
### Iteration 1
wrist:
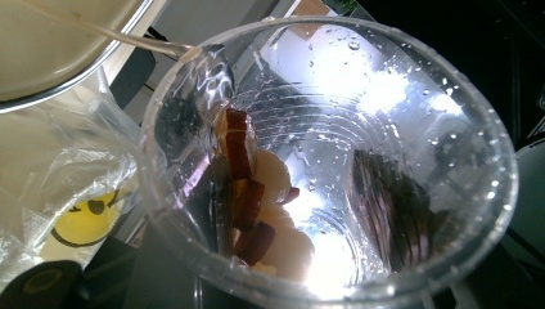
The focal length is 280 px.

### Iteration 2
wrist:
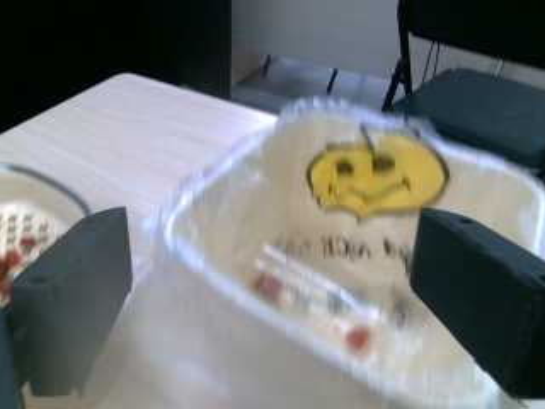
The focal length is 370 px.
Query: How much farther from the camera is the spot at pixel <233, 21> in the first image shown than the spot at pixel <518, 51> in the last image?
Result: 2.2 feet
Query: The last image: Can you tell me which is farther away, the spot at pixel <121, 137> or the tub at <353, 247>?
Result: the spot at pixel <121, 137>
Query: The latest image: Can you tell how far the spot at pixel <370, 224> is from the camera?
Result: 1.0 feet
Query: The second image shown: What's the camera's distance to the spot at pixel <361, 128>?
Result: 0.9 feet
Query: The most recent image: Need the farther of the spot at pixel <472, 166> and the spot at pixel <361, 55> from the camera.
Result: the spot at pixel <361, 55>
